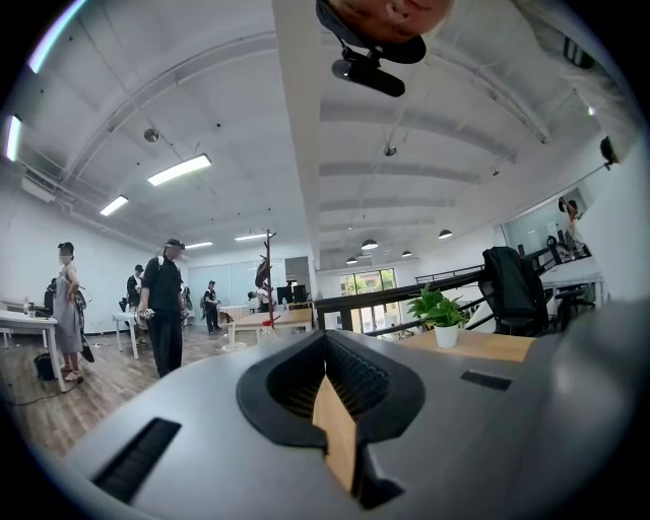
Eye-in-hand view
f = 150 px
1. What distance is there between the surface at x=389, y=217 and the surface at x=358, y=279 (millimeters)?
approximately 2966 millimeters
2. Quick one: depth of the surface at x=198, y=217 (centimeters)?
approximately 421.0 centimeters
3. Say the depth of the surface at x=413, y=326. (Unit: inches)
approximately 31.9 inches
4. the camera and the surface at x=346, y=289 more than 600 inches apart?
no
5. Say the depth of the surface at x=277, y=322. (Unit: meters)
approximately 1.530 meters
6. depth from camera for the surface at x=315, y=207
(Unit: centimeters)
approximately 207.8 centimeters
